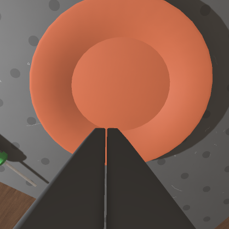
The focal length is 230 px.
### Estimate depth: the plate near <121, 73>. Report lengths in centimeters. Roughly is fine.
Roughly 25 centimeters

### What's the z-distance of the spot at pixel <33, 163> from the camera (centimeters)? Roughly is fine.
Roughly 30 centimeters

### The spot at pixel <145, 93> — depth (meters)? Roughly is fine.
Roughly 0.26 meters

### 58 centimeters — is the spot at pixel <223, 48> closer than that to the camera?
Yep

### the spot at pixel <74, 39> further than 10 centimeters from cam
Yep

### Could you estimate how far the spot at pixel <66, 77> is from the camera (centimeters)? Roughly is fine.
Roughly 25 centimeters

